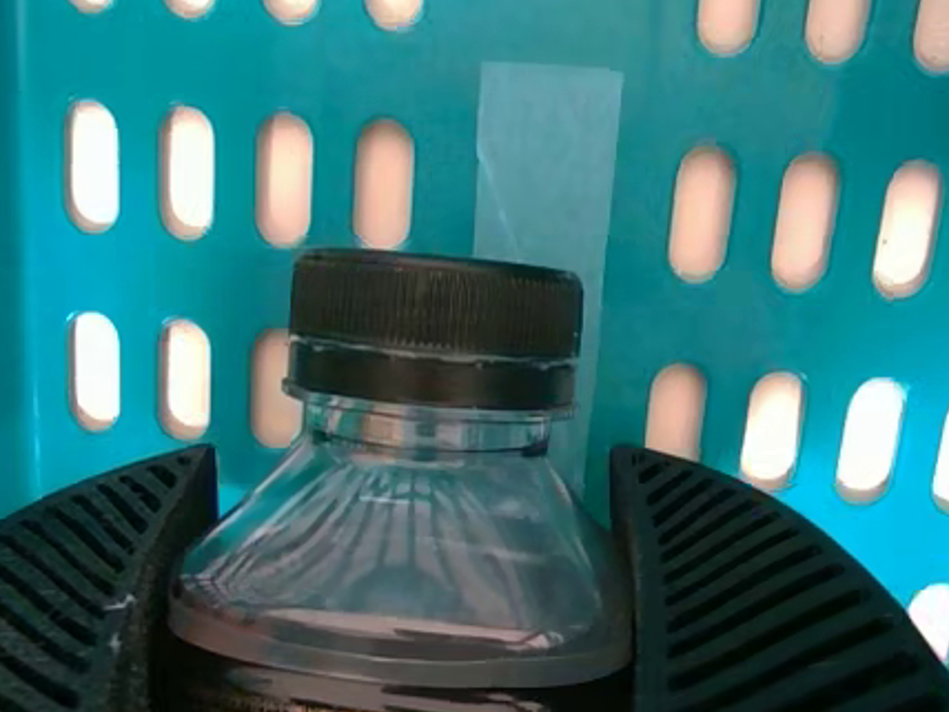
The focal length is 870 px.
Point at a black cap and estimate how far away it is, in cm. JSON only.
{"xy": [420, 329], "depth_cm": 10.4}
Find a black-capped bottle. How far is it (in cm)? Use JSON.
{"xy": [391, 682], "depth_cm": 8.9}
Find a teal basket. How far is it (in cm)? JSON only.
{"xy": [859, 207], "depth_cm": 15.3}
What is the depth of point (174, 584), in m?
0.104
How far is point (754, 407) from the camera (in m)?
0.162
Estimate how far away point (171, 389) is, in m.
0.167
